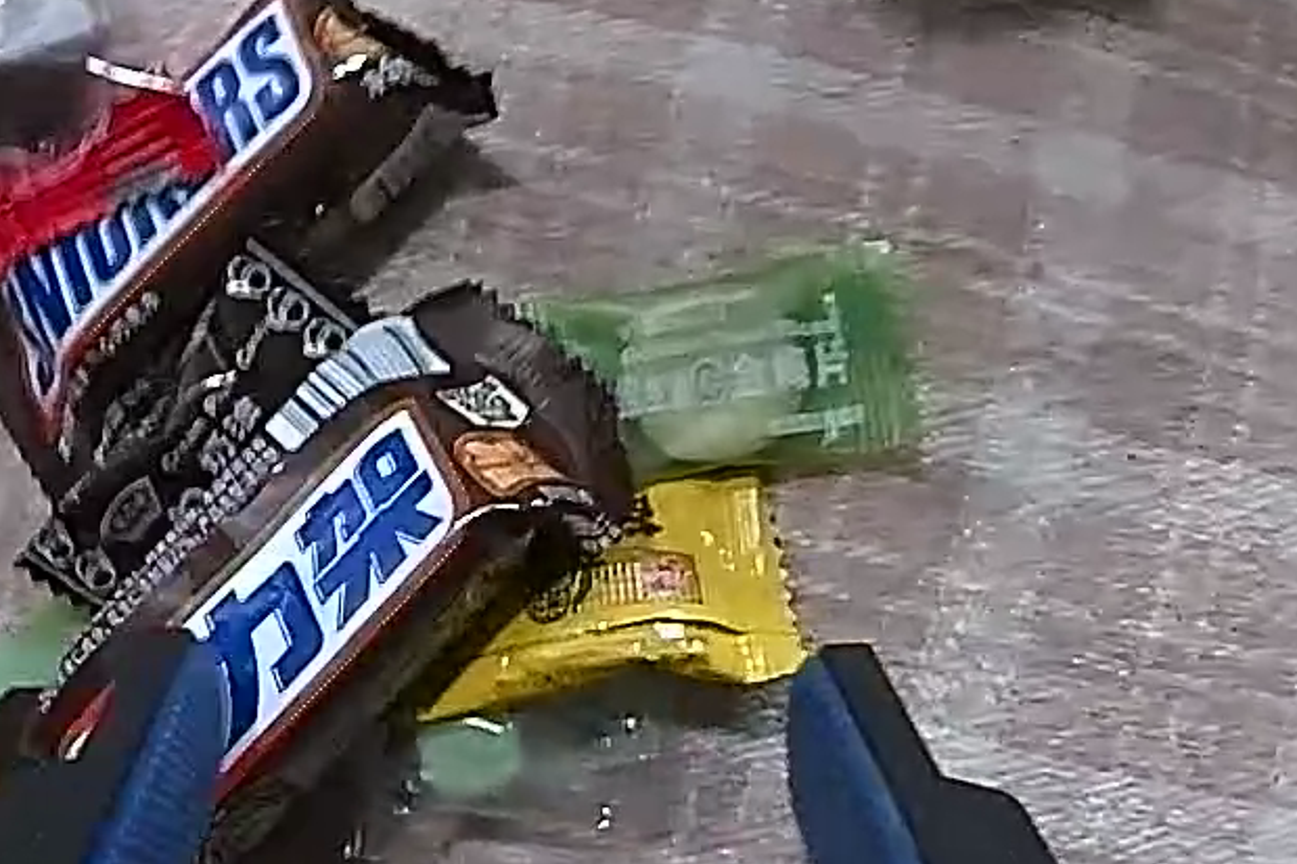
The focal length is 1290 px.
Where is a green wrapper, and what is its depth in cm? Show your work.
Location: (779, 360)
Edge pixels: (713, 276), (740, 467)
Size in pixels = √((740 − 713)² + (467 − 276)²) = 193 px
Actual size ≈ 2.3 cm
Depth = focal length × actual size ÷ size in pixels = 1290 × 2.3 ÷ 193 = 15.4 cm
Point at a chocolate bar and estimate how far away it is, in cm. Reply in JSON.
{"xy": [327, 105], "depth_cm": 14.9}
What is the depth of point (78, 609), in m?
0.156
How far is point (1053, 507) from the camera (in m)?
0.142
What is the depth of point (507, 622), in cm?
13.6
